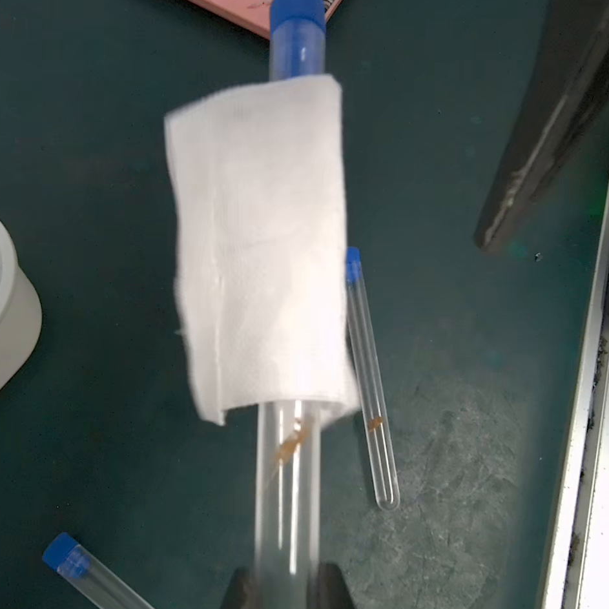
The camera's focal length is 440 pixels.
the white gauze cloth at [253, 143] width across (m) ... 0.04
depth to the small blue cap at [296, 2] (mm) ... 105
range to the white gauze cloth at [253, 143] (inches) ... 4
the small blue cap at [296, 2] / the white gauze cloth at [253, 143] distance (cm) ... 4
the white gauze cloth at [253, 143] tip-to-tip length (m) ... 0.06
